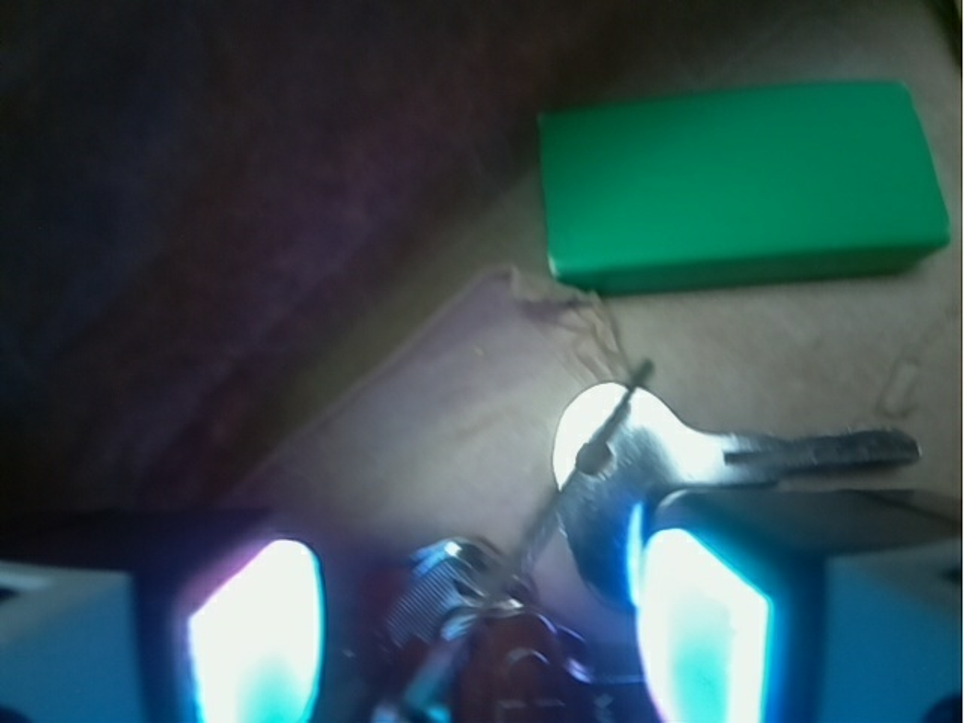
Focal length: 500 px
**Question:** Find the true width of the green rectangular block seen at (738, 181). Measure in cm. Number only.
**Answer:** 3.1

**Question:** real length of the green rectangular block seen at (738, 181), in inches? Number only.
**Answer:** 2.3

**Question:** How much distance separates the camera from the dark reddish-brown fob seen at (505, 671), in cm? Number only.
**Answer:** 7.2

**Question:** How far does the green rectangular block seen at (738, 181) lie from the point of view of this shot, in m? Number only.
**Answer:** 0.073

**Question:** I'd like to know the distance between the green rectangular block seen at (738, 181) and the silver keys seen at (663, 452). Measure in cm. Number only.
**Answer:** 4.3

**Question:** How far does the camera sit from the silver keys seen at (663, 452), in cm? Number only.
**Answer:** 7.6

